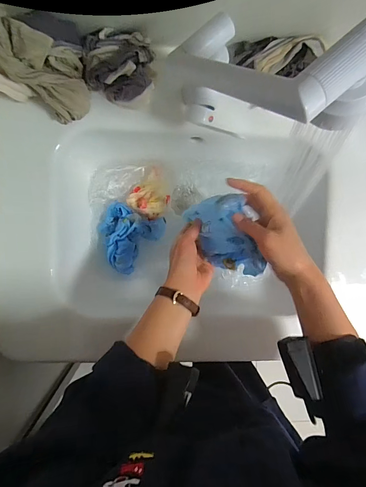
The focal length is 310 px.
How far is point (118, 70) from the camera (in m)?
0.423
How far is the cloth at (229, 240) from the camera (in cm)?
48.4
